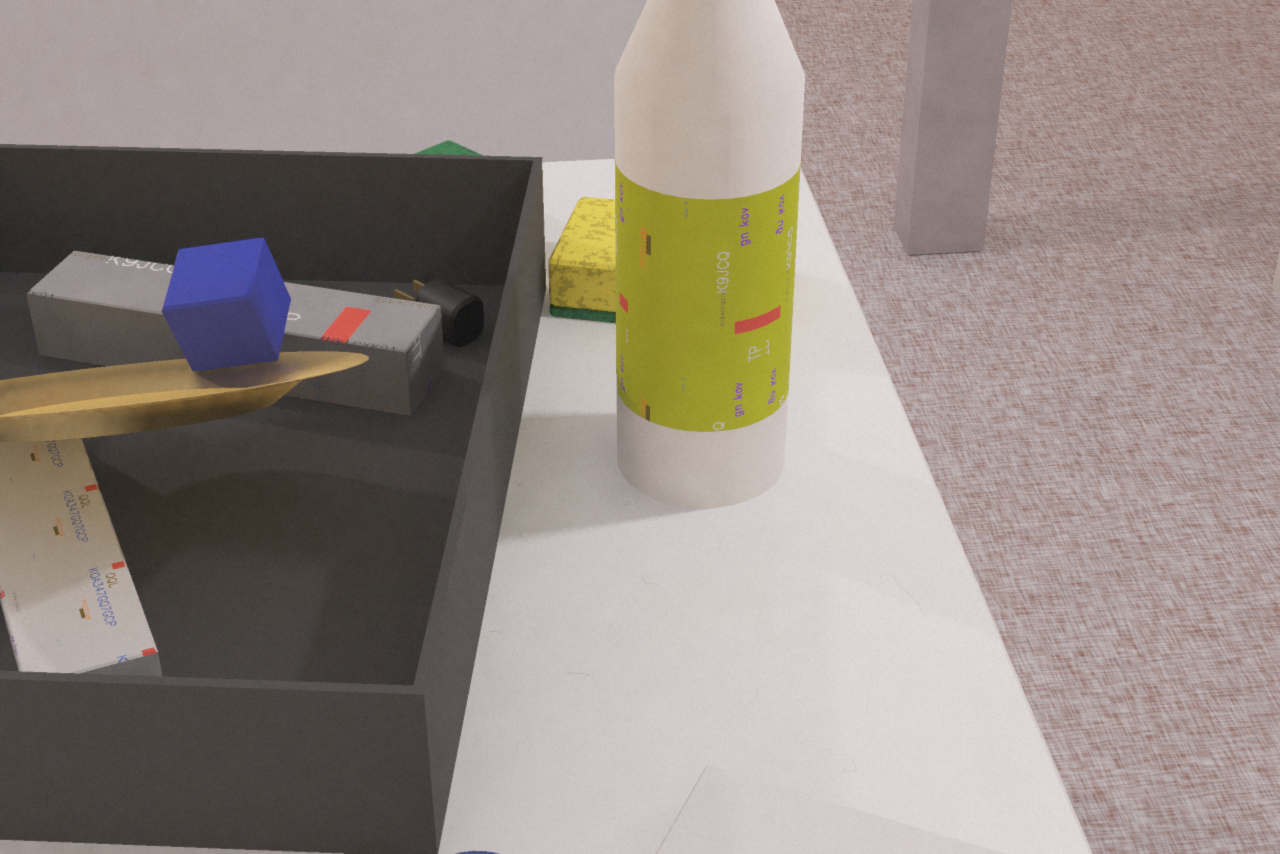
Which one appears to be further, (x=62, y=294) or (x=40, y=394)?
(x=62, y=294)

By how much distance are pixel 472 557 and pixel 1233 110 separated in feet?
7.90

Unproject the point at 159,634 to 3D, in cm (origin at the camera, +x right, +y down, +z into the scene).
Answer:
(-19.1, 8.2, 75.3)

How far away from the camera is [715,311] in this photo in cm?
77.4

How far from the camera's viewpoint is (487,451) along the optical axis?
76.4 cm

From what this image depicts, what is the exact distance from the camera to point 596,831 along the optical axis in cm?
66.9

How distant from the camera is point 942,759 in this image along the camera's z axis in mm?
699

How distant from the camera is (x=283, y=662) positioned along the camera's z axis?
73.9 cm

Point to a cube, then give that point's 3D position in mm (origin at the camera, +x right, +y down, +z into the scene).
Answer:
(227, 304), at (-174, -52, 803)

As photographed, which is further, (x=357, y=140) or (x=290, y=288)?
(x=357, y=140)

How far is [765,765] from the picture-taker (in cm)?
69.6

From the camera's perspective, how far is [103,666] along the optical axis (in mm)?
682

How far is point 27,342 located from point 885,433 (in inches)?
16.65

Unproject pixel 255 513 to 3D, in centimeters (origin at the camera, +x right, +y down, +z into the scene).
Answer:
(-16.6, 3.7, 82.1)

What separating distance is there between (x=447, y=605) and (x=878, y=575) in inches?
8.21

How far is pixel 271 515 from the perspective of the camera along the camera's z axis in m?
0.82

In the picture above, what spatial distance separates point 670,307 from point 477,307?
179 millimetres

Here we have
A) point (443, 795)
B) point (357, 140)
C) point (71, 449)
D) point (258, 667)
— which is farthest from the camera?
point (357, 140)
